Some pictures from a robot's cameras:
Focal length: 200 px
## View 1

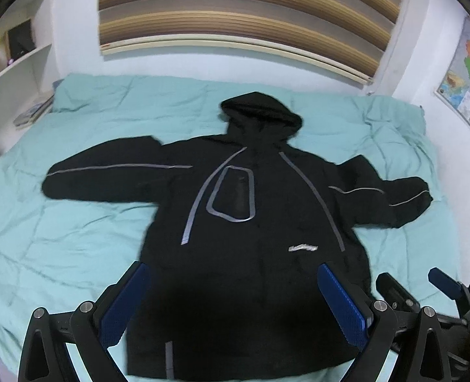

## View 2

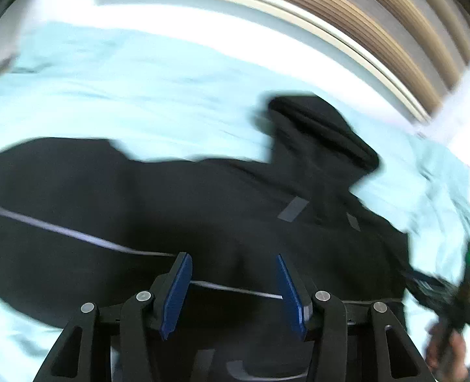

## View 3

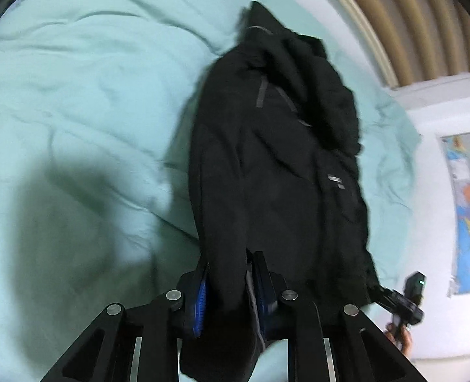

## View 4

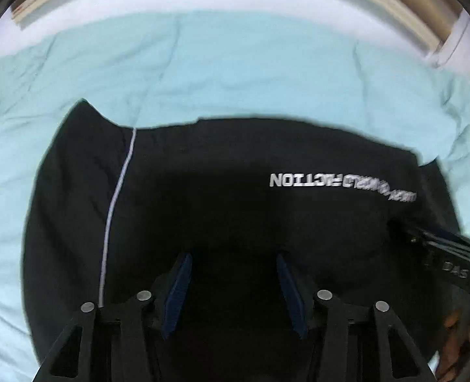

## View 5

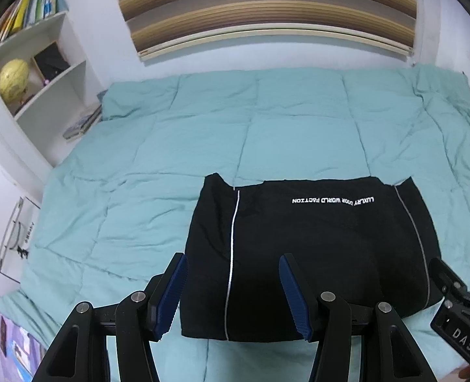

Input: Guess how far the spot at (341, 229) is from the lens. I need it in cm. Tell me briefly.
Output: About 35.1 centimeters.
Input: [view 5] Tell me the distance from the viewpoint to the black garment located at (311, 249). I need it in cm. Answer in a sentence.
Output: The black garment located at (311, 249) sits about 33.2 centimeters away.
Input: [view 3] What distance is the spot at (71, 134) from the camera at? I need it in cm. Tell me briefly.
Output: Depth: 11.1 centimeters.
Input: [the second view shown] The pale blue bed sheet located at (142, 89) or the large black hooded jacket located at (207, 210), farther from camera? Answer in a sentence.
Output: The pale blue bed sheet is farther.
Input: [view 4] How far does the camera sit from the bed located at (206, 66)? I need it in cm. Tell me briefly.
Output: 25.7 centimeters or so.
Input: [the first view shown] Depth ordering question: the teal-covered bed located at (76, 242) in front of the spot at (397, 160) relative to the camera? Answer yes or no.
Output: Yes
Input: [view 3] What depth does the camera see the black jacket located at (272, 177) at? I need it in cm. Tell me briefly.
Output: Approximately 23.1 centimeters.
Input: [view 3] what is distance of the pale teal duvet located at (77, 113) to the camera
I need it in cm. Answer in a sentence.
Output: The depth is 11.4 centimeters.
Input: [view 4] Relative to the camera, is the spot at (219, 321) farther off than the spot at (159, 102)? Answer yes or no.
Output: No
